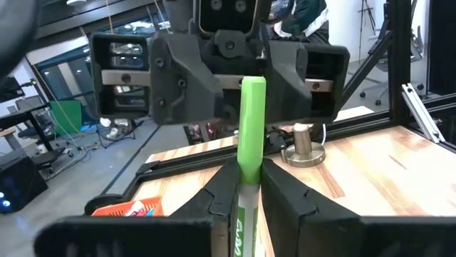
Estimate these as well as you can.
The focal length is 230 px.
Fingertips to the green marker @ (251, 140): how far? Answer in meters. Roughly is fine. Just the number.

0.02

